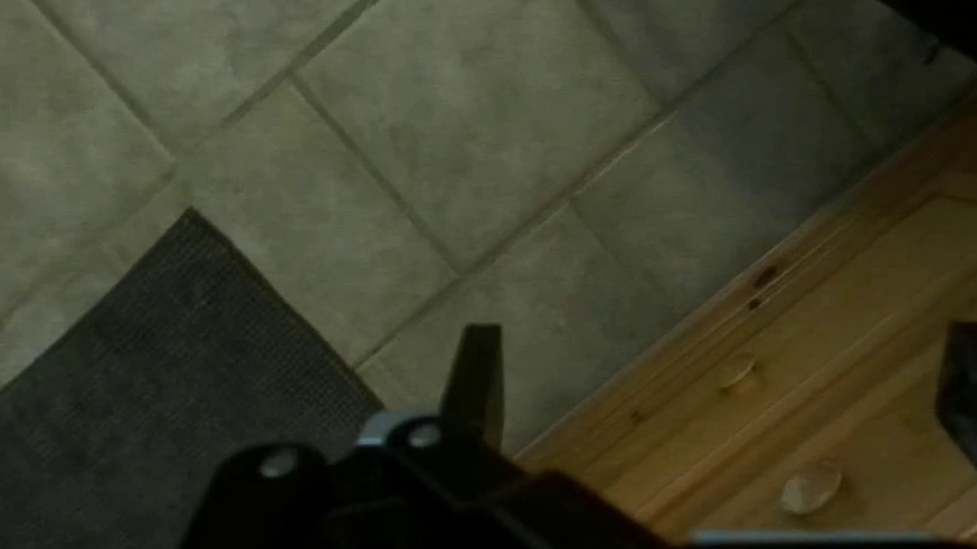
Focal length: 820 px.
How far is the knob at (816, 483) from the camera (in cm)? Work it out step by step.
Real size ~ 4.4 cm
Edges: (785, 511), (836, 465)
Size in the image = sqrt((836 - 785)**2 + (511 - 465)**2) = 69 px
Depth = focal length * real size / size in the image = 820 * 4.4 / 69 = 52.3 cm
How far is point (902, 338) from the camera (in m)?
0.59
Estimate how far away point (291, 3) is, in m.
0.96
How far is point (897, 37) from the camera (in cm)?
88.7
